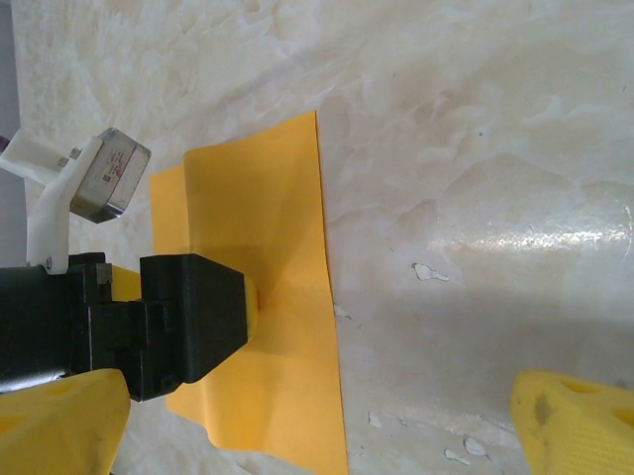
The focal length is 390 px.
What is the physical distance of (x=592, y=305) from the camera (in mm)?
127

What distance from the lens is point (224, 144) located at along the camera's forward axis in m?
0.26

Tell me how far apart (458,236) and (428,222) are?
1.4 cm

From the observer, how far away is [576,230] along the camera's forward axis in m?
0.13

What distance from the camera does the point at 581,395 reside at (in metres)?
0.07

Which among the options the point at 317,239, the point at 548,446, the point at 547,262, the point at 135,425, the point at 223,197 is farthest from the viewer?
the point at 135,425

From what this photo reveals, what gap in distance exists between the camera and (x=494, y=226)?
0.481ft

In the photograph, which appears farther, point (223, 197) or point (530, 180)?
point (223, 197)

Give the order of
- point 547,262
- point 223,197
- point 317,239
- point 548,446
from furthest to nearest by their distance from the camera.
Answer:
point 223,197, point 317,239, point 547,262, point 548,446

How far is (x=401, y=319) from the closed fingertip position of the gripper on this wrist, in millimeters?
90

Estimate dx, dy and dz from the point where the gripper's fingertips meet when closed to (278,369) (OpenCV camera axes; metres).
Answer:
(-0.023, 0.040, 0.137)

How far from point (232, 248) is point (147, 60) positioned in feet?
0.62

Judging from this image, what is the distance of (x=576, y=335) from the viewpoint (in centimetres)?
13.1

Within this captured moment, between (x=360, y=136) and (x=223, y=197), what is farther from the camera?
(x=223, y=197)

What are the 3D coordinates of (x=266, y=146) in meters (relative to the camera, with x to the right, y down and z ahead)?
(-0.029, -0.056, 0.228)

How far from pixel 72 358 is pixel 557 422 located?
174 mm

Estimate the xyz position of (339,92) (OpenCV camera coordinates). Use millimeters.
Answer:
(11, -74, 192)

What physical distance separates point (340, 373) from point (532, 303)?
0.328 feet

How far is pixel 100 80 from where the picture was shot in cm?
38.9

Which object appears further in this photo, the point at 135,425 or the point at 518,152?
the point at 135,425

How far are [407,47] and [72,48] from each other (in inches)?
17.34

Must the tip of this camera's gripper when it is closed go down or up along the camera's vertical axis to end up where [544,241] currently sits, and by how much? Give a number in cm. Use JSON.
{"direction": "up", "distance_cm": 3.5}

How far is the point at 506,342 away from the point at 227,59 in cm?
22.7

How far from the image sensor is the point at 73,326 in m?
0.16

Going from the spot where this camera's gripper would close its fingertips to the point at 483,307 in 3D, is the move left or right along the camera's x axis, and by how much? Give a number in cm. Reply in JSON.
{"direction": "right", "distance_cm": 6.4}

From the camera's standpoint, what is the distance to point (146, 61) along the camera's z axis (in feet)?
1.06

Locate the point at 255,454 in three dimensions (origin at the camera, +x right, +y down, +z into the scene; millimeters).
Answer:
(-40, 138, 250)
